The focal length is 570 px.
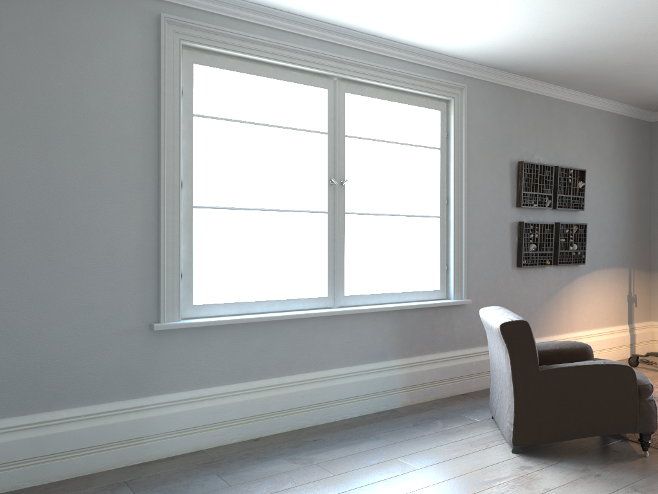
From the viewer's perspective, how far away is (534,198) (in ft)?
17.2

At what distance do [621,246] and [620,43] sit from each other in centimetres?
267

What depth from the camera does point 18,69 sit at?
114 inches

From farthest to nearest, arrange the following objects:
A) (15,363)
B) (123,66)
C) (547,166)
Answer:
1. (547,166)
2. (123,66)
3. (15,363)

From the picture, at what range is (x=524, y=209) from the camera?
17.2ft

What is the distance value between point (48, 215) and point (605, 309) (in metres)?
5.41

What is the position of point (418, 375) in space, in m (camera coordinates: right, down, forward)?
(0.70, 1.03, 4.42)

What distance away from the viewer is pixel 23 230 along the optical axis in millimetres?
2909

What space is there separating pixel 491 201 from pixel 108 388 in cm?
342

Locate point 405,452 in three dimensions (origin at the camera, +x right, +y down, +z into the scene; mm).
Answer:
(451, 1237, 3373)

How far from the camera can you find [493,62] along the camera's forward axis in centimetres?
471

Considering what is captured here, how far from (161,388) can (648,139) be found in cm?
601

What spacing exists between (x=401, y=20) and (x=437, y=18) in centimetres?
24

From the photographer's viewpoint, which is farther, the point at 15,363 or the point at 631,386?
the point at 631,386

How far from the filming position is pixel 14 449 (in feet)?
9.33

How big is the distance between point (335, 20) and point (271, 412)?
2.63 metres

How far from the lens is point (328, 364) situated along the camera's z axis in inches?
157

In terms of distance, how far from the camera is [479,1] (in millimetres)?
3539

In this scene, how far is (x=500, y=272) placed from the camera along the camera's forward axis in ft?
16.6

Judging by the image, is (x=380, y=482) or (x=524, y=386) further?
(x=524, y=386)

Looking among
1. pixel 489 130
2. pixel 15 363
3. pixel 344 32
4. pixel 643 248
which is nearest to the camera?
pixel 15 363

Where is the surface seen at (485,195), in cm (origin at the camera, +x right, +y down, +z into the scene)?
(136, -41, 494)
